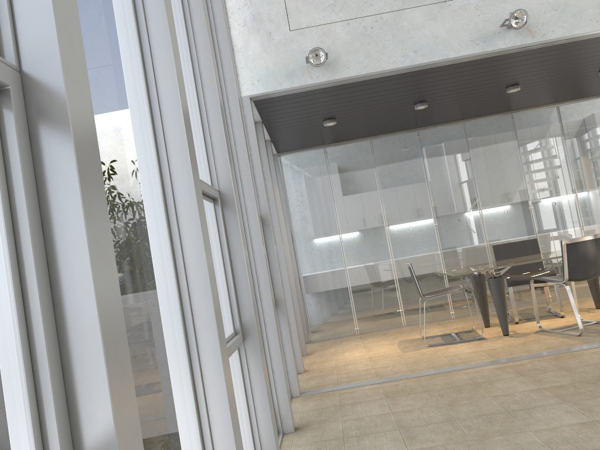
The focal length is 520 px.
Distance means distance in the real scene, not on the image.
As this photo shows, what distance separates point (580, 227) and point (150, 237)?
7057 mm

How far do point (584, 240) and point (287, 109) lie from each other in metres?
3.16

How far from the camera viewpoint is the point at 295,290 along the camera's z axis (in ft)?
20.9

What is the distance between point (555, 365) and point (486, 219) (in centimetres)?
342

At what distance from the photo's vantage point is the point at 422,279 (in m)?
7.23

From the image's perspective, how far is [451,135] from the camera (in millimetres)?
7340

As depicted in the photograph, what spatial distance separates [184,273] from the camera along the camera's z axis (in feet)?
6.04

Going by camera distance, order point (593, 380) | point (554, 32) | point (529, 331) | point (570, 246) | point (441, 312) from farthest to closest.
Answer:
point (441, 312) → point (529, 331) → point (570, 246) → point (554, 32) → point (593, 380)

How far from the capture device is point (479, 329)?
6.13m

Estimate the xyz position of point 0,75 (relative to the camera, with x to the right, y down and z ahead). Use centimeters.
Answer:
(-52, -26, 90)

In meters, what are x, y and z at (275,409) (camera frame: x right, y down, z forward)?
(-0.17, 1.28, 3.60)

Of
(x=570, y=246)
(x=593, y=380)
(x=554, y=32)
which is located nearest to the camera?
(x=593, y=380)

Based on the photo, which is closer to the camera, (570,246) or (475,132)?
(570,246)

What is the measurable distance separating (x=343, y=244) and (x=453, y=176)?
1.82 meters

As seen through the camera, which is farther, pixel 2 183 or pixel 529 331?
pixel 529 331

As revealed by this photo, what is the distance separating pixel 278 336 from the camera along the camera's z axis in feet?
11.9

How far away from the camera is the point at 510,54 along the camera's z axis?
4.78 metres

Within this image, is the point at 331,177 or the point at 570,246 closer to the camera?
the point at 570,246

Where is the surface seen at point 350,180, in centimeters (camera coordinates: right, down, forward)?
(72, -63, 735)

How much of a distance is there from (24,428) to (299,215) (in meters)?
6.56

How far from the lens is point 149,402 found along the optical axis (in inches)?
55.0

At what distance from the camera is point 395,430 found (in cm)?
329

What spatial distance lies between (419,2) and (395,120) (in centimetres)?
204
